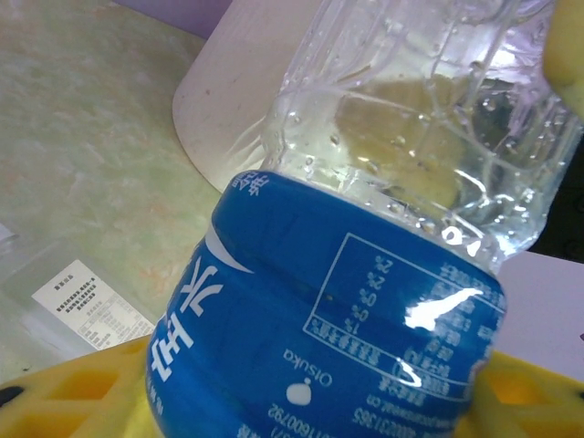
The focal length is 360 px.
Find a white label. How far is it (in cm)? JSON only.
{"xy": [78, 297], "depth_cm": 20.9}
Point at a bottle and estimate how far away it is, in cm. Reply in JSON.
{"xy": [338, 306], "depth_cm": 5.5}
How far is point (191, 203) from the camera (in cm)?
38.0
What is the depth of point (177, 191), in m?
0.373
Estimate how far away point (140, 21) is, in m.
0.456
